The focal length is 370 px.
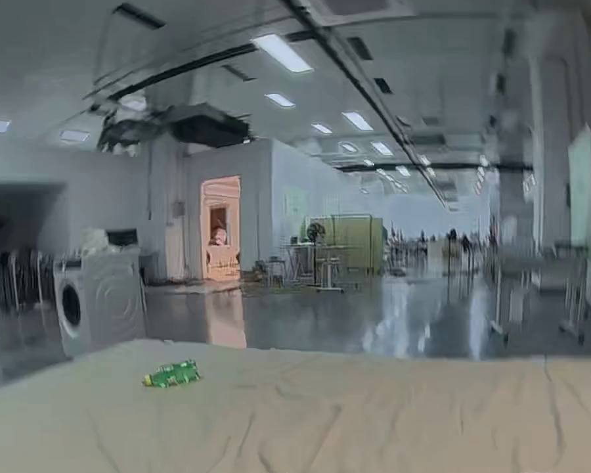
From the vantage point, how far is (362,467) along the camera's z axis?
541 millimetres

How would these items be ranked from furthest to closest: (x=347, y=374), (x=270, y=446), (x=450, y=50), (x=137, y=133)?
(x=137, y=133) > (x=450, y=50) > (x=347, y=374) > (x=270, y=446)

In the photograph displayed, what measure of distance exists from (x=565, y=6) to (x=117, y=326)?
782.4 centimetres

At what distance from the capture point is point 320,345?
312.6 cm

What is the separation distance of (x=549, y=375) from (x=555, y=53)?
21.507ft

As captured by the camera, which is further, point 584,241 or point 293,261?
point 293,261

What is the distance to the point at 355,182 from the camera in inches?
313.79

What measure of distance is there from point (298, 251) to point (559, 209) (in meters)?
4.665

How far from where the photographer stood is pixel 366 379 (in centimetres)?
95.8

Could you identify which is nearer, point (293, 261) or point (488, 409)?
point (488, 409)

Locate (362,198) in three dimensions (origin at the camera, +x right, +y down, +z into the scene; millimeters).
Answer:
(1394, -817, 7882)

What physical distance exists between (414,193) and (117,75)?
7.017 metres

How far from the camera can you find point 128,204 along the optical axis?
7926mm

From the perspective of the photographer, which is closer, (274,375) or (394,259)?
(274,375)

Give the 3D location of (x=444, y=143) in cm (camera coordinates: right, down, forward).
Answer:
(306.8, -211.2, 752.0)

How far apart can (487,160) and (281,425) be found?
767.0 centimetres

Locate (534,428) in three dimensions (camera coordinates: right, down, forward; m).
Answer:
(0.470, 0.380, 0.566)

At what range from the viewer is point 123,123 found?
7.349m

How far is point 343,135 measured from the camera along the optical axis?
816.2 cm

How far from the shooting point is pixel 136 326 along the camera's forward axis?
9.811 feet

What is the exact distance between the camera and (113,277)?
283.4cm

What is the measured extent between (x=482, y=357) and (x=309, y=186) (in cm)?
620.2

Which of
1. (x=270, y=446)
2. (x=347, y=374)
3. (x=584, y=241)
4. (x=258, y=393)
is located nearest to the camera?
(x=270, y=446)
